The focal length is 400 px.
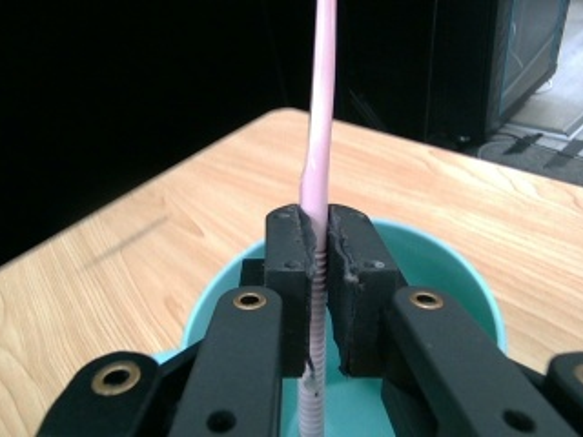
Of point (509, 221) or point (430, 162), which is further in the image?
point (430, 162)

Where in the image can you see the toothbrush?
(321, 137)

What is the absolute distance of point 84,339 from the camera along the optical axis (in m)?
0.259

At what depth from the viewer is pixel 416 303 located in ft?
0.229

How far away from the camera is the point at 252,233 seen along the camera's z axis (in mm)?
307

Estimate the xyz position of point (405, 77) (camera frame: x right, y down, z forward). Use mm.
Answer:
(336, -418, 1176)

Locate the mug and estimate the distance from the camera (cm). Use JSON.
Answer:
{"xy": [454, 266], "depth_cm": 12.1}

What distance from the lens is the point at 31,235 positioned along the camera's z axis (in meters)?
0.769

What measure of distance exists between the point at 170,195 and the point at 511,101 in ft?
4.632

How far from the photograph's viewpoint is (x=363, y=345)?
0.078 metres

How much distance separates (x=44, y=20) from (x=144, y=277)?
0.613 metres

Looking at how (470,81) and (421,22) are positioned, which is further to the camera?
(470,81)

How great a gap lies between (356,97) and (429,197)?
1.069 meters

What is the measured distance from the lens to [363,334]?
0.077 meters

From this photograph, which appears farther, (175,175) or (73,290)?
(175,175)

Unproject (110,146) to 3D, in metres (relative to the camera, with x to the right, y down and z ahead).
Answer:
(-0.378, -0.150, 0.814)

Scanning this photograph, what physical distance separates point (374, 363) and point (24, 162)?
2.709 ft

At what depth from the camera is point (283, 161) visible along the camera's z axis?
0.381 m

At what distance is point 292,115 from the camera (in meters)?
0.456
